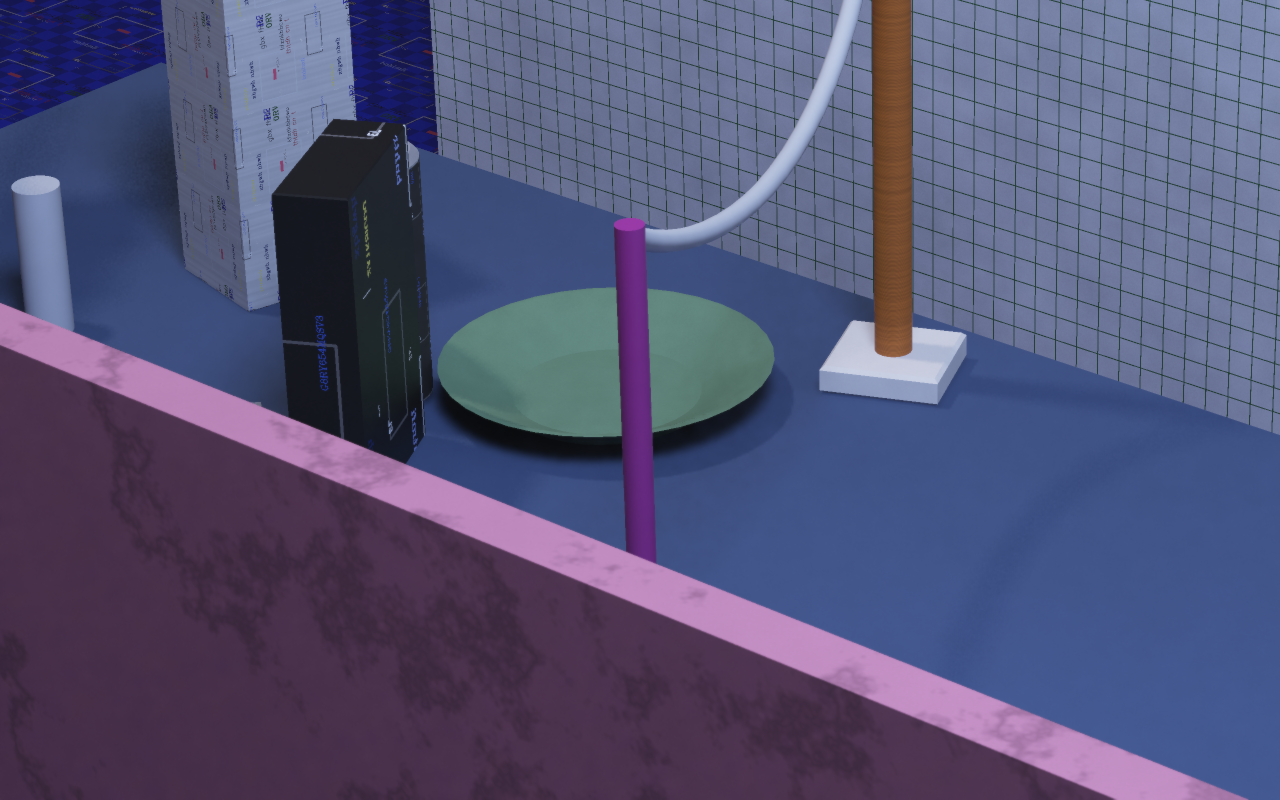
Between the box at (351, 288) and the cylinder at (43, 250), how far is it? approx. 28 cm
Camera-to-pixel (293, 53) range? approx. 211 cm
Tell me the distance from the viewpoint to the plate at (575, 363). approx. 208 cm
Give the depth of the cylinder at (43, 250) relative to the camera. approx. 211 cm
